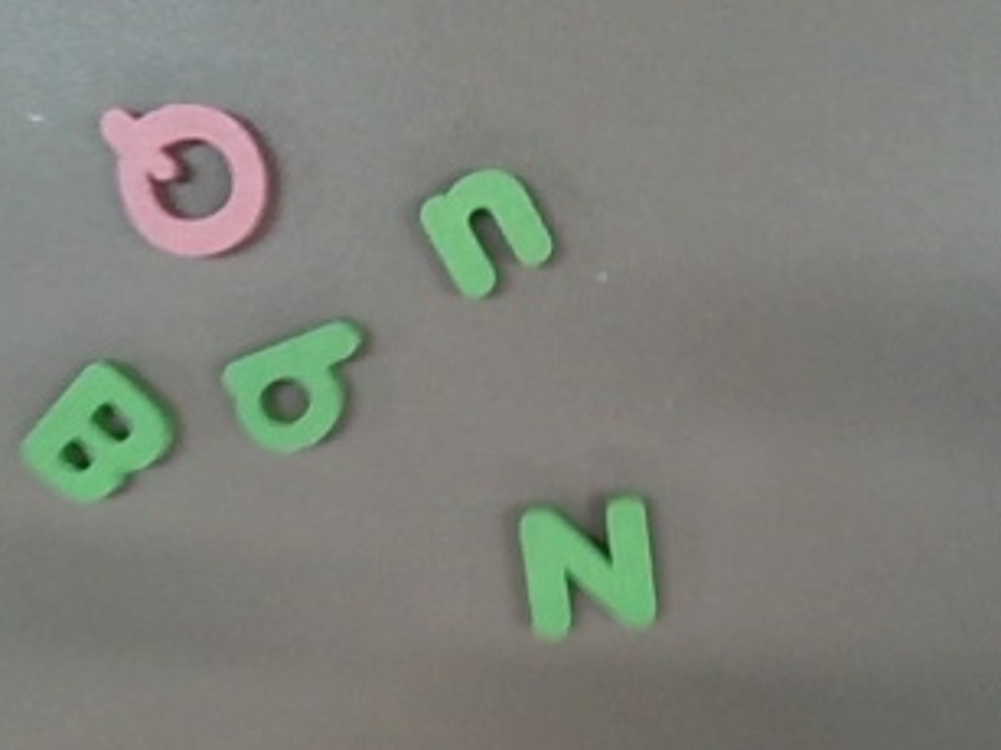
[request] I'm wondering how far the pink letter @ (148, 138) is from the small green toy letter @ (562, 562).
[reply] Around 5.2 inches.
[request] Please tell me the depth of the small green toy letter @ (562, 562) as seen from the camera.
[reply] Depth: 11.9 inches.
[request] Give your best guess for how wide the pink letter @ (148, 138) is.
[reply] Something like 1.3 inches.
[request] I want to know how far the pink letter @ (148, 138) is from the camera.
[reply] Roughly 10.9 inches.
